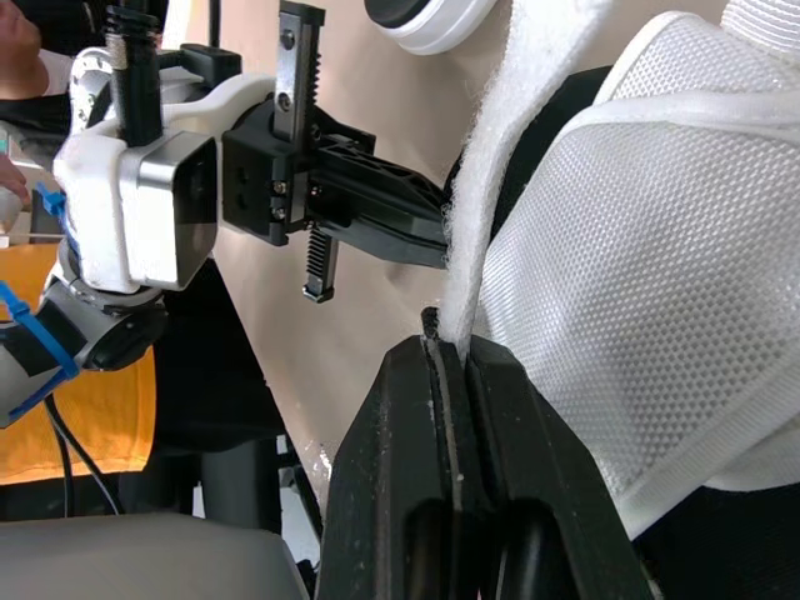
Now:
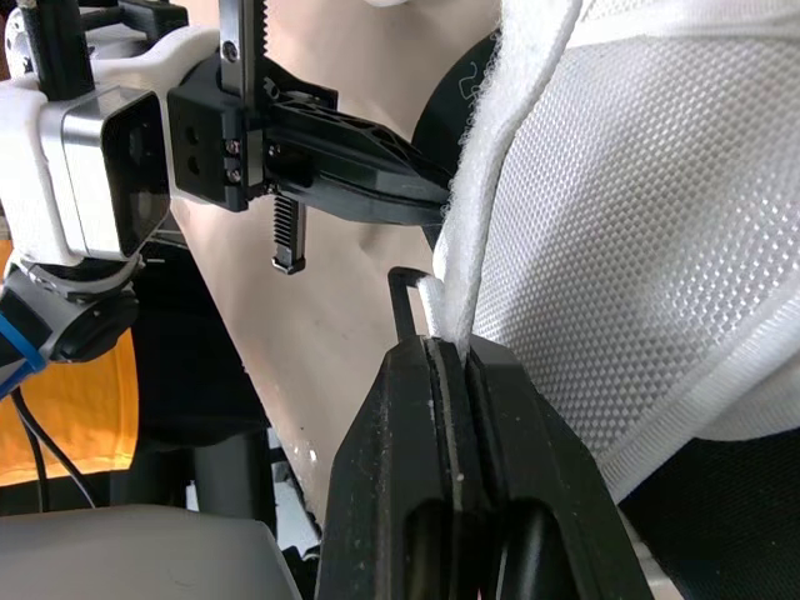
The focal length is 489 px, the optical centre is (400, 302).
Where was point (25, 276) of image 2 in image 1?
[66, 289]
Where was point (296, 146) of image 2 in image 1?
[338, 189]
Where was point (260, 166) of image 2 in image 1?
[302, 205]
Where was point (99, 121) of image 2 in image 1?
[171, 167]
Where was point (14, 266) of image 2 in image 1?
[55, 279]
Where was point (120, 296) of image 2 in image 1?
[152, 309]
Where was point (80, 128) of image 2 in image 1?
[154, 173]
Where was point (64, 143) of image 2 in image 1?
[138, 185]
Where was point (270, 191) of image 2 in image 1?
[309, 227]
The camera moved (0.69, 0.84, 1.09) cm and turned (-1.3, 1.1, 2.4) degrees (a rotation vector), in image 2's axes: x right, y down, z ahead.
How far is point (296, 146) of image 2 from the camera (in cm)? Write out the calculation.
In image 1: (338, 189)
Lens distortion: small
With the camera's turn undone = (338, 189) rotated by (1.3, -1.1, -2.4) degrees = (323, 180)
Disparity in y = 180 - 146 = 34 px
Pixels from centre = 180 - 302 = -122 px
Depth = (focal length · move down - pixels from centre · move ahead) / disparity = (489 · 0.84 - (-122) · 1.09) / 34 = (410.76 - (-132.98)) / 34 = 543.74 / 34 = 16.0 cm
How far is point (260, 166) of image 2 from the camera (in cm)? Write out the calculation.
In image 1: (302, 205)
Lens distortion: small
With the camera's turn undone = (302, 205) rotated by (1.3, -1.1, -2.4) degrees = (287, 197)
Disparity in y = 197 - 166 = 31 px
Pixels from centre = 197 - 302 = -105 px
Depth = (focal length · move down - pixels from centre · move ahead) / disparity = (489 · 0.84 - (-105) · 1.09) / 31 = (410.76 - (-114.45)) / 31 = 525.21 / 31 = 16.9 cm
